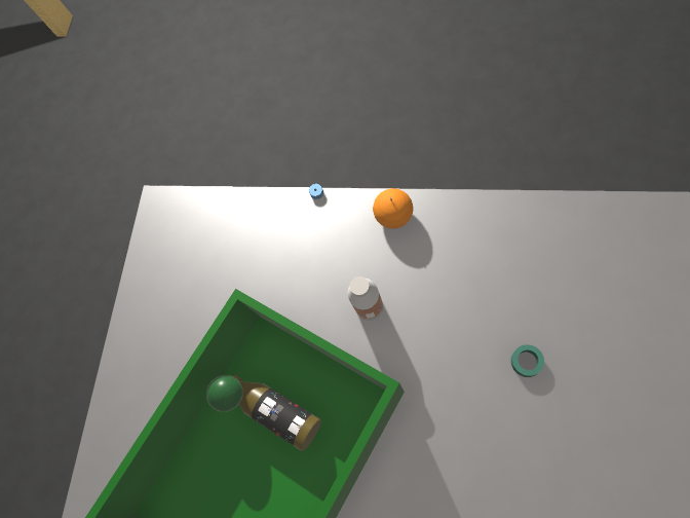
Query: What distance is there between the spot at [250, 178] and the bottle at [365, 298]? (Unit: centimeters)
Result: roughly 118.5 cm
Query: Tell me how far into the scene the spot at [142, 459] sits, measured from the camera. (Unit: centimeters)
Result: roughly 81.2 cm
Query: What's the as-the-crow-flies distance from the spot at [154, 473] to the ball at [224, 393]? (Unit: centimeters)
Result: roughly 19.4 cm
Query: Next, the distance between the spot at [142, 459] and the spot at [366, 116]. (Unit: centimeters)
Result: roughly 141.7 cm
